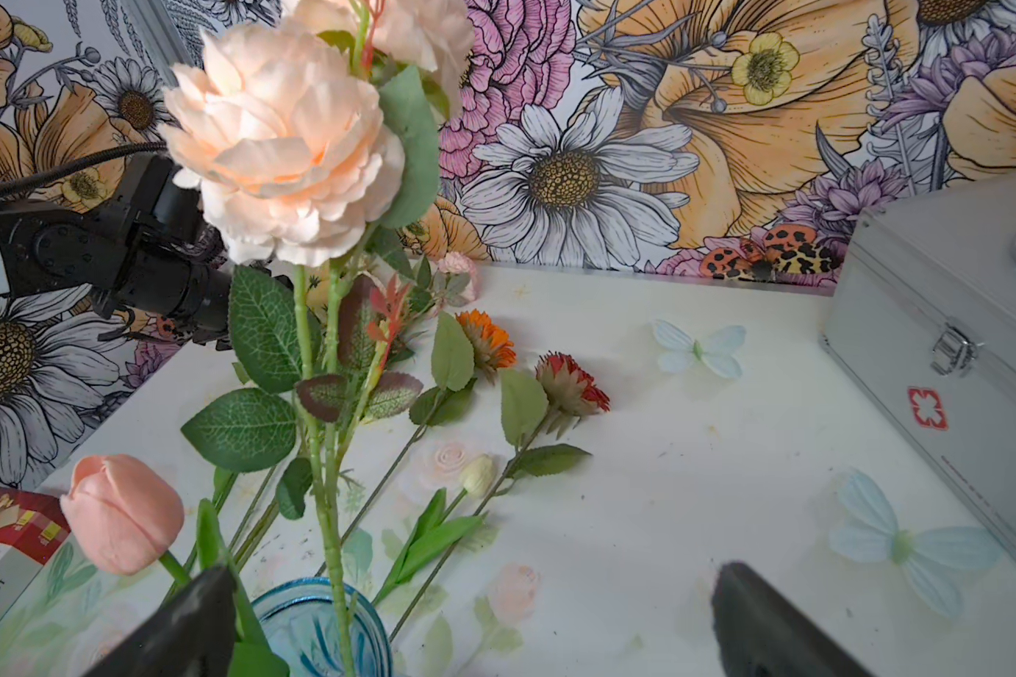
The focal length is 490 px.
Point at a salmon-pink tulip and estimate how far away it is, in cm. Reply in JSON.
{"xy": [121, 508], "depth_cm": 18.3}
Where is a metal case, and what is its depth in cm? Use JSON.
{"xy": [1009, 327], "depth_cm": 34.0}
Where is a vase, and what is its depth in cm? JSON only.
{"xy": [292, 609], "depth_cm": 24.5}
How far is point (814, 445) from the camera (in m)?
0.462
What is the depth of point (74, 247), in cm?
37.4
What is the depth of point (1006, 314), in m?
0.339
